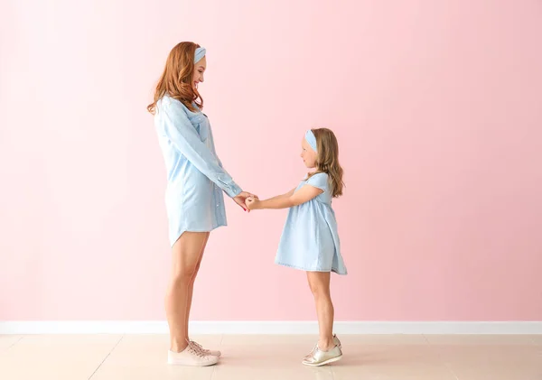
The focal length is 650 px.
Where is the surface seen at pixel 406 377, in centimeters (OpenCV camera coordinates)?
(56, 77, 270)

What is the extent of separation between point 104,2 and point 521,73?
2.18 meters

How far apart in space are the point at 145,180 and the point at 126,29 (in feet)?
2.56

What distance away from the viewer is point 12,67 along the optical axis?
338 cm

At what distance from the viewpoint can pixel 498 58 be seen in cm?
338

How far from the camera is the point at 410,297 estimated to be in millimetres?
3420

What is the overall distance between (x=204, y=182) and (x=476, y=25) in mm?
1665

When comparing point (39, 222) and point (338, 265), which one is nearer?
point (338, 265)

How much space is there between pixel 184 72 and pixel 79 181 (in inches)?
39.0

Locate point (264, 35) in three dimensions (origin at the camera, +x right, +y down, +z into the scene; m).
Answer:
(-0.03, -0.79, 3.37)

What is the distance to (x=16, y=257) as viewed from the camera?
341 cm

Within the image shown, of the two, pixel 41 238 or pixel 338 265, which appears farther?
pixel 41 238

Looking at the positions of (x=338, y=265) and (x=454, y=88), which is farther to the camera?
(x=454, y=88)

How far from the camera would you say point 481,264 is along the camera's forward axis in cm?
342

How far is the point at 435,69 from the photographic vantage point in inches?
133

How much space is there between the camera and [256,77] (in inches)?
133

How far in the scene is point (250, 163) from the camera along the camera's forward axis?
339 cm

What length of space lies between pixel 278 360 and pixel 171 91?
1282mm

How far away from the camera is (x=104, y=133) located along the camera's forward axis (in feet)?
11.1

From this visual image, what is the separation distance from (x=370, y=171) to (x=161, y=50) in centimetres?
125

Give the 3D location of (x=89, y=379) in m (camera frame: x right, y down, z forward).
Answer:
(-0.74, 0.77, 2.67)
